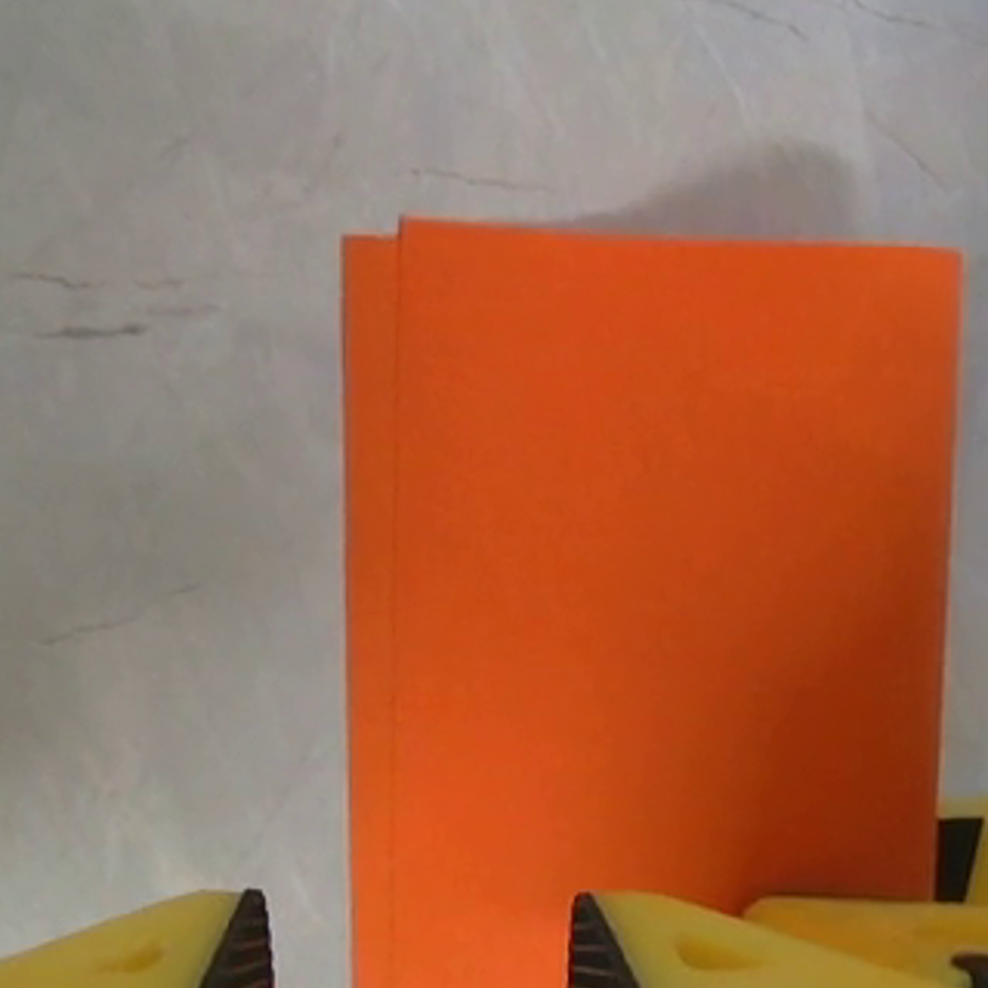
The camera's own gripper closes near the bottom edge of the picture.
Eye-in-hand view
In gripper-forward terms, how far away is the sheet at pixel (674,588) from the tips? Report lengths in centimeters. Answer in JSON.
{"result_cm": 6.4}
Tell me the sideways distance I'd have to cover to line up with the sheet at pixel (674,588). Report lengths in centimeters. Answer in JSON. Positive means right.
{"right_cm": 3.3}
